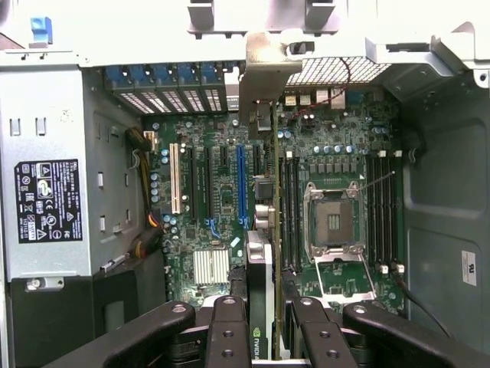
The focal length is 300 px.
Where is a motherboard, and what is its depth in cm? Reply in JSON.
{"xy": [341, 183], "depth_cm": 38.3}
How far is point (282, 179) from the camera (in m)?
0.38
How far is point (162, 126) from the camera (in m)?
0.38
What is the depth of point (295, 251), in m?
0.38
